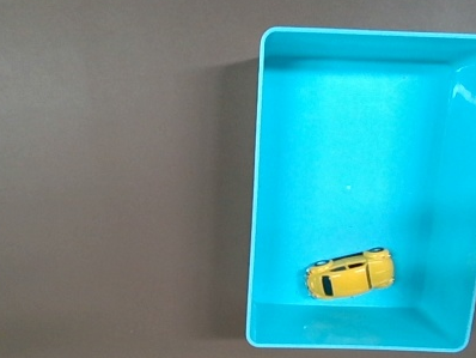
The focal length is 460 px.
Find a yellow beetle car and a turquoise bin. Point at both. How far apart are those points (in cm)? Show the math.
Yellow beetle car: pixel (353, 274), depth ≈ 54.9 cm
Turquoise bin: pixel (379, 125), depth ≈ 54.4 cm
Difference across the image ≈ 17.9 cm
Depth difference = 54.9 − 54.4 = 0.5 cm
Total distance = √(difference across the image² + depth difference²) = √(17.9² + 0.5²) = 17.9 cm
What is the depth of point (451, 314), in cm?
52.1
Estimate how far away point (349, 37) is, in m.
0.440
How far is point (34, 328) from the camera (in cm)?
60.3
